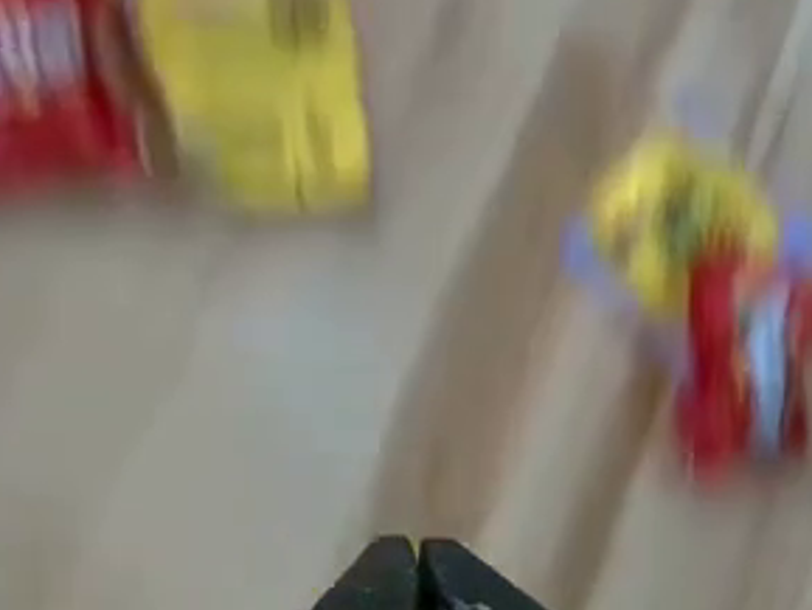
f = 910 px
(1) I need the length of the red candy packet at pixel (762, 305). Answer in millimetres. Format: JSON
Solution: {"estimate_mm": 68}
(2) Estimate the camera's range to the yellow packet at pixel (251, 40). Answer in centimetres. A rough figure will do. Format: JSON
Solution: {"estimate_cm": 28}
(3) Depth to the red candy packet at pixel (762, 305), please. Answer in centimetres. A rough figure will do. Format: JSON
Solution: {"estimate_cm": 31}
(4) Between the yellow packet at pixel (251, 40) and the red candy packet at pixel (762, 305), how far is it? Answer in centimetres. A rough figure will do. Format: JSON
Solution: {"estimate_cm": 19}
